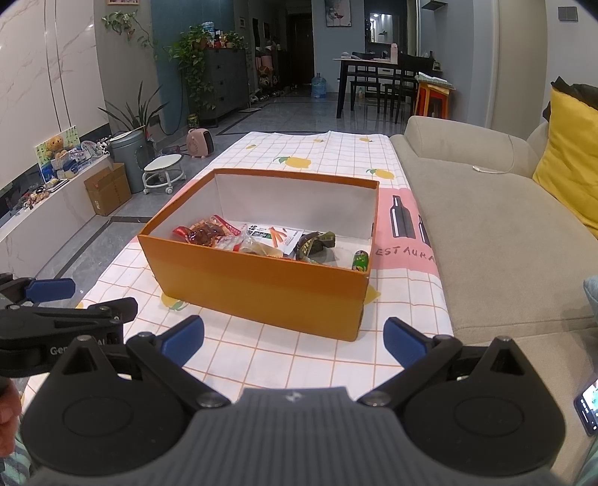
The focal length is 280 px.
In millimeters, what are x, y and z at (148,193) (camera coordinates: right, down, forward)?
(-954, -383, 1612)

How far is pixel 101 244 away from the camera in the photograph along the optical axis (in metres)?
1.216

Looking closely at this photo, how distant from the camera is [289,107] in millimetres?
3659

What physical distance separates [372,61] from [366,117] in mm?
731

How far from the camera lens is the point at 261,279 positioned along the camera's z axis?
297mm

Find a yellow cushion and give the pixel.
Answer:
(572,168)

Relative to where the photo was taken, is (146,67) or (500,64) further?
(146,67)

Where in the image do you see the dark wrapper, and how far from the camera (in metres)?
(316, 242), 0.409 metres

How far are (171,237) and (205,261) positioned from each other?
12.1cm

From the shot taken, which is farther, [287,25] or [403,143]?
[287,25]

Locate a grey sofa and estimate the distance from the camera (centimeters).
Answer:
(505, 239), 46.9 centimeters

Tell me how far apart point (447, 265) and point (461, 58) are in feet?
8.550

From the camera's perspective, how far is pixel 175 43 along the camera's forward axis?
6.793ft

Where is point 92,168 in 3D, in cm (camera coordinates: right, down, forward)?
(-129.6, -54.1, 138.9)

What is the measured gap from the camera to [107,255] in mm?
1134

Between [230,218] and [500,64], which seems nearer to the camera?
[230,218]

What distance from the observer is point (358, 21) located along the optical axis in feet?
11.348

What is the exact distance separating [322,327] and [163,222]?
10.38 inches

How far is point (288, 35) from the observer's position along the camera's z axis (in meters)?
4.526

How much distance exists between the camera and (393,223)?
1.680 ft
